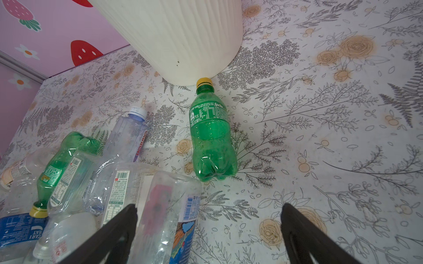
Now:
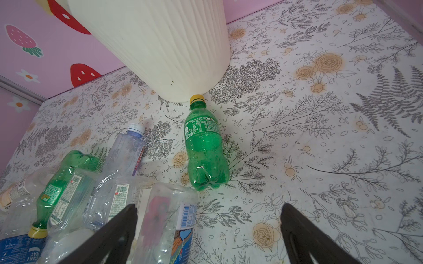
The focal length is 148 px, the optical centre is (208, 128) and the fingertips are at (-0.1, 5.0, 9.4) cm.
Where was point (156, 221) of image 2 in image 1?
[157, 210]
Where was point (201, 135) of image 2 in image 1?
[208, 122]
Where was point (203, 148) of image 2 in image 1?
[210, 137]
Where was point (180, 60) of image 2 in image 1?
[188, 36]
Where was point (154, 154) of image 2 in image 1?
[156, 139]
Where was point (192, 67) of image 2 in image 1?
[201, 46]
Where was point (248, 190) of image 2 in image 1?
[256, 184]
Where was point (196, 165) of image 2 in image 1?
[202, 155]
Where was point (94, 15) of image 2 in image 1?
out of view
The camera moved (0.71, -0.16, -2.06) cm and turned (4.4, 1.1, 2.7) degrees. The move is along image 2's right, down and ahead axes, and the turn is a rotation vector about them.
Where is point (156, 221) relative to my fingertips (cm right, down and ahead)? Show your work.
Same point in image 1: (157, 210)
Lens distortion: small
Corrected for the turn = (157, 210) rotated by (-4.4, -1.1, -2.7) degrees = (156, 229)
Disparity in y = 229 - 221 = 8 px, too small to triangulate
Depth by eye ≈ 18.6 cm
Right of the camera ≈ -6.6 cm
Down from the camera ≈ 10.9 cm
From the fingertips = (right, down, depth) - fingertips = (-6.6, 10.9, 18.6) - (-0.1, 5.0, 9.4) = (-6.5, 5.9, 9.2) cm
Between the fingers? no
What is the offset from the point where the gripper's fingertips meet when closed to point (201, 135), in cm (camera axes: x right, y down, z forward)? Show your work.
Same point in image 1: (208, 122)
Lens distortion: small
Corrected for the turn = (208, 122) rotated by (-4.4, -1.1, -2.7) degrees = (205, 133)
Disparity in x = 205 - 201 = 4 px, too small to triangulate
Depth by eye ≈ 22.4 cm
Right of the camera ≈ -1.2 cm
Down from the camera ≈ 0.9 cm
From the fingertips = (right, down, depth) - fingertips = (-1.2, 0.9, 22.4) - (-0.1, 5.0, 9.4) = (-1.1, -4.1, 13.0) cm
Between the fingers? no
